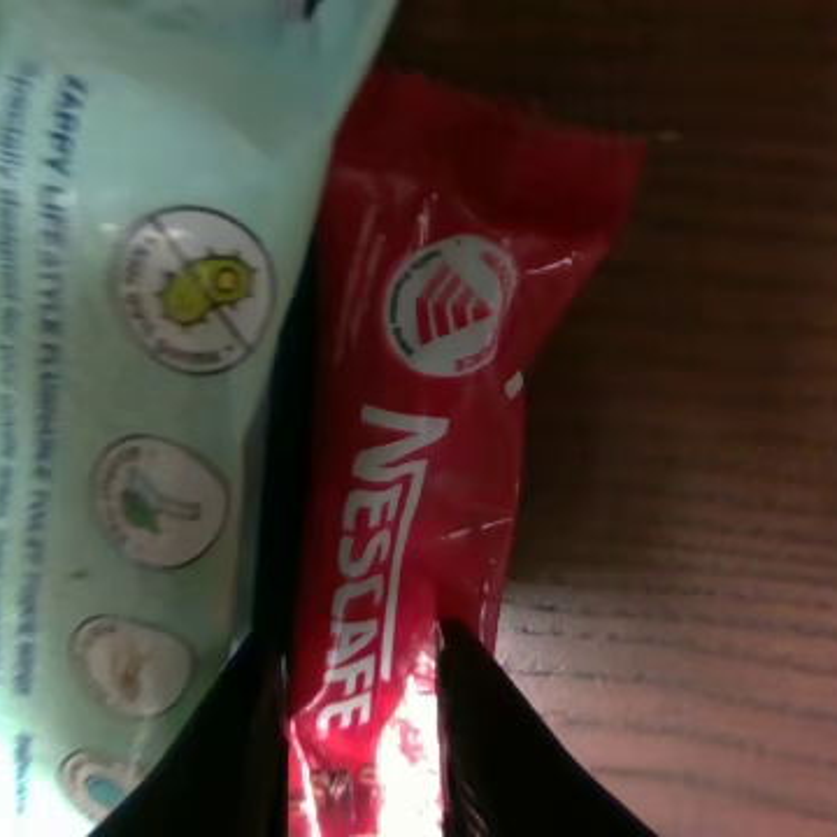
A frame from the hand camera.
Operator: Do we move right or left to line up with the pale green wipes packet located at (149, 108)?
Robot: It's left for the pale green wipes packet located at (149, 108).
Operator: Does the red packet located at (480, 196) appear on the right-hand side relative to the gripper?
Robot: Yes.
